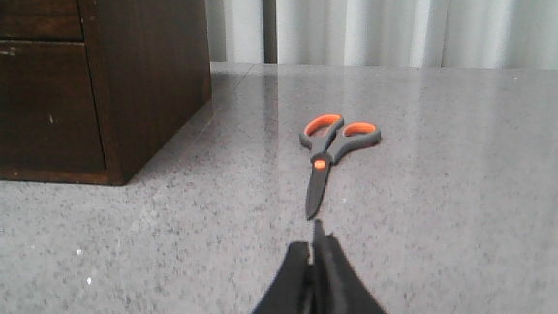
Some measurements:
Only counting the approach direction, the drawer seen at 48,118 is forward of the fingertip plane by 0.243 m.
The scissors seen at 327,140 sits 0.341 m from the gripper's fingertips.
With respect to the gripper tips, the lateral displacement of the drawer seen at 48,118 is 0.197 m left.
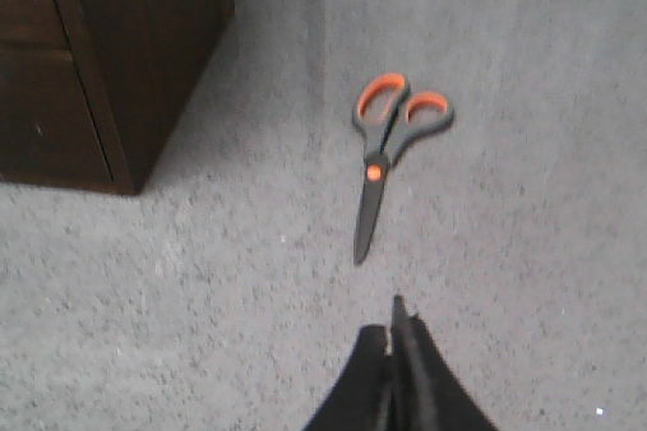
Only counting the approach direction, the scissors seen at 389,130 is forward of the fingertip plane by 0.373 m.
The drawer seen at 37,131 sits 0.341 m from the gripper's fingertips.
